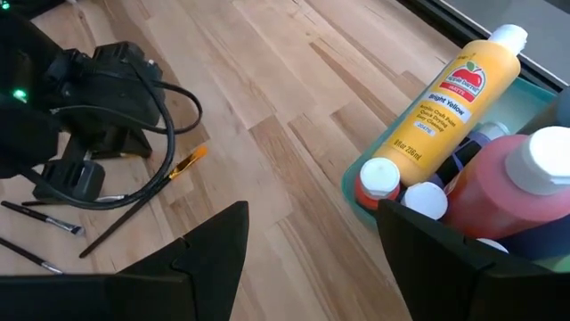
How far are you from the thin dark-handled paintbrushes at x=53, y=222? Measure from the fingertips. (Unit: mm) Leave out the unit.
380
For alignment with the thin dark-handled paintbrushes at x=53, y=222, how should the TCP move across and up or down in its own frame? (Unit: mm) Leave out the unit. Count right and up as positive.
(-295, -135)
